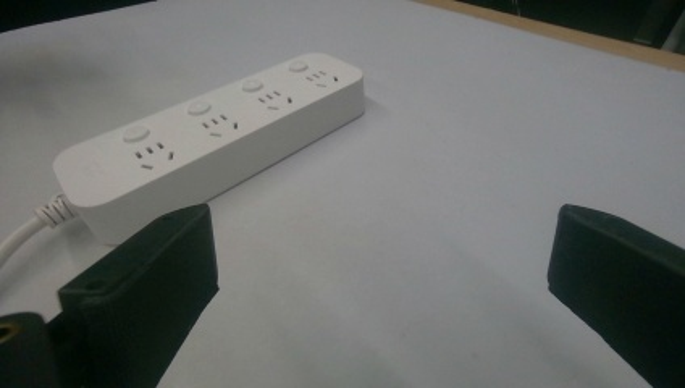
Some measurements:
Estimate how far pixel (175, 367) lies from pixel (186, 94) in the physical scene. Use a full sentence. From pixel (186, 94) to pixel (175, 367) it is 9.8 inches.
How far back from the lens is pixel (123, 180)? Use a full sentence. In this image, the depth of pixel (123, 180) is roughly 7.3 inches.
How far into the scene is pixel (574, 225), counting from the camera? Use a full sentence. Pixel (574, 225) sits 3.2 inches from the camera.
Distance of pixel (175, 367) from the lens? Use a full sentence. Pixel (175, 367) sits 5.7 inches from the camera.
